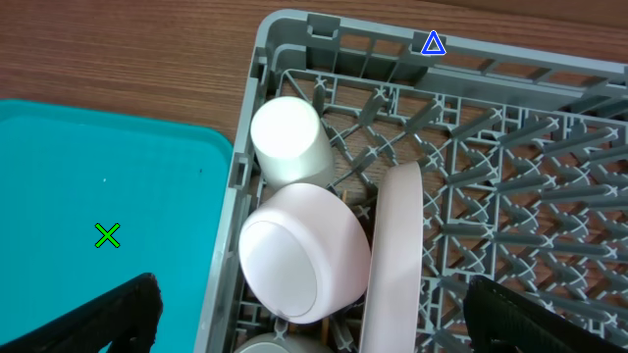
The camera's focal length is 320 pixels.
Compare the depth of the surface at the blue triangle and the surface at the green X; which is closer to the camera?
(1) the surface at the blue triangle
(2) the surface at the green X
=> (1)
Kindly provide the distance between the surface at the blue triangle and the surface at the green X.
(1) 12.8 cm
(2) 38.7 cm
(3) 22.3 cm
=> (2)
